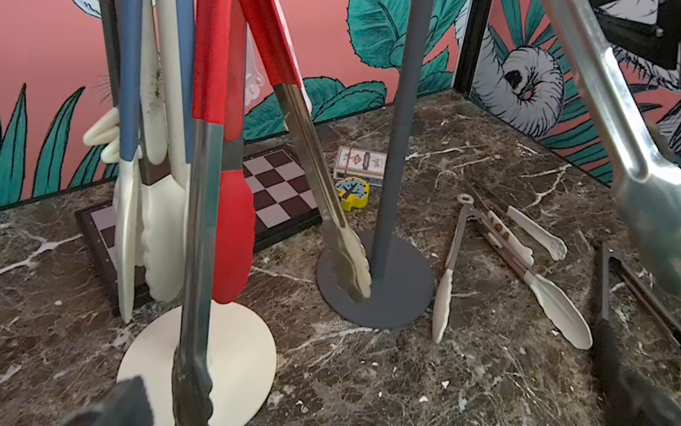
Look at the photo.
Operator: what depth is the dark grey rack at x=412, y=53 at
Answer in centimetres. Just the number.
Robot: 39.1
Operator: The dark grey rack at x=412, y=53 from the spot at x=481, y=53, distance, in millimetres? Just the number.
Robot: 679
